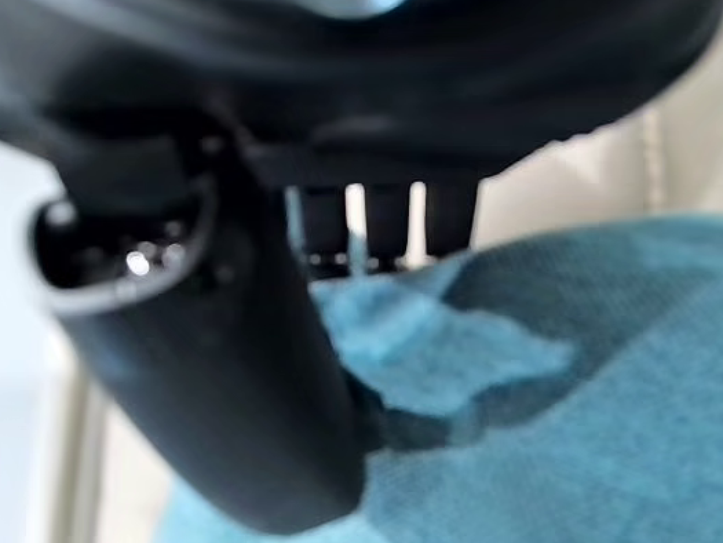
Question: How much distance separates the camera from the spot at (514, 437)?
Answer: 0.116 m.

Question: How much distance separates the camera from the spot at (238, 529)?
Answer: 0.120 m.

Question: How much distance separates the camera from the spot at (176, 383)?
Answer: 0.082 m.

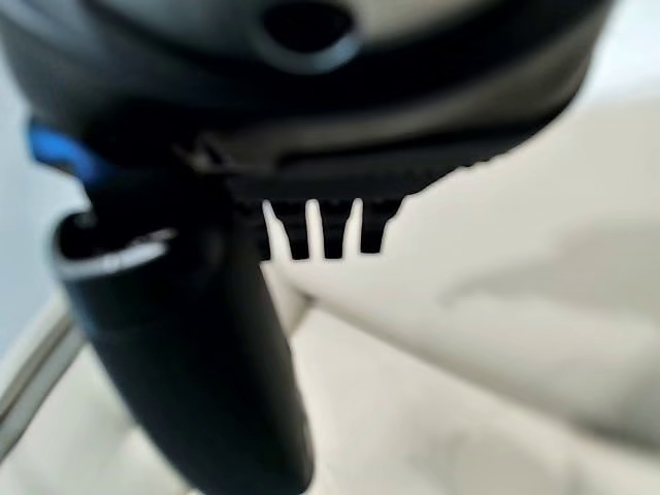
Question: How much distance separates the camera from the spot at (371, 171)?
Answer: 0.073 m.

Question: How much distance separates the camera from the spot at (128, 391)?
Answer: 0.079 m.

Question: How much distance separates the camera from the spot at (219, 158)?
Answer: 0.065 m.

